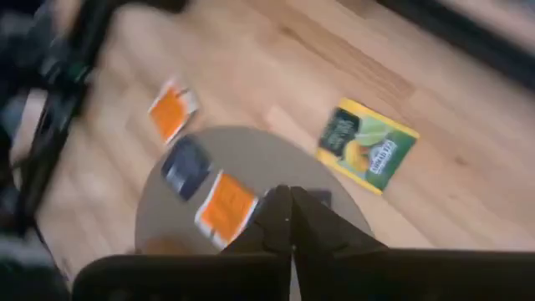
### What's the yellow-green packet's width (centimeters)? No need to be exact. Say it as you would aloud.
seven centimetres

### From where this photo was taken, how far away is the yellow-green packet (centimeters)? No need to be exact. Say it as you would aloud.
twenty-five centimetres

